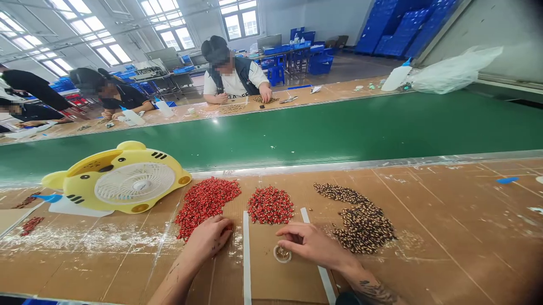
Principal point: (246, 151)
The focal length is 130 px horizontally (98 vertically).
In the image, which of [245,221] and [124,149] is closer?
[124,149]

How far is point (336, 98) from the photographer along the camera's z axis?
0.874 m

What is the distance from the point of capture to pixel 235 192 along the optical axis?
18.11 inches

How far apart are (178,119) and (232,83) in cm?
62.0

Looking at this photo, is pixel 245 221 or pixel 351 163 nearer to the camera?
pixel 245 221

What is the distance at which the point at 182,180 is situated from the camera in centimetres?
49.6

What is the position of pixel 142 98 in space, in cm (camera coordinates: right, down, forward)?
(-113.2, -76.3, 144.8)

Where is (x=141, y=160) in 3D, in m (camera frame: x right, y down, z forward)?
(-0.286, 0.033, 0.364)

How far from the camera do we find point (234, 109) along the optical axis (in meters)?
1.003

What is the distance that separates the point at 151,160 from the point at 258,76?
1.149 metres

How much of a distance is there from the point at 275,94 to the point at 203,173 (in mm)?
1024

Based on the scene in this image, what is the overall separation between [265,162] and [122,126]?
1412mm

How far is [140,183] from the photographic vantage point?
39.2 centimetres

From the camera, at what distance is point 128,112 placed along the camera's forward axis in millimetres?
1000

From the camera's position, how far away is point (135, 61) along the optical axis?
4.041 meters

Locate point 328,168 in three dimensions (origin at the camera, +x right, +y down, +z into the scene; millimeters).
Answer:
(297, 80, 478)

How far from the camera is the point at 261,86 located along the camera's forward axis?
99.1cm

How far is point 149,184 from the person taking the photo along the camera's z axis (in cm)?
40.8

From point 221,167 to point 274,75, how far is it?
3348 millimetres

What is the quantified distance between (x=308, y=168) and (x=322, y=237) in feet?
0.907

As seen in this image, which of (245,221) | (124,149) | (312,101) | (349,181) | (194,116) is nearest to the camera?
(124,149)

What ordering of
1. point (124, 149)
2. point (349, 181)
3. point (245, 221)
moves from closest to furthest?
point (124, 149), point (245, 221), point (349, 181)
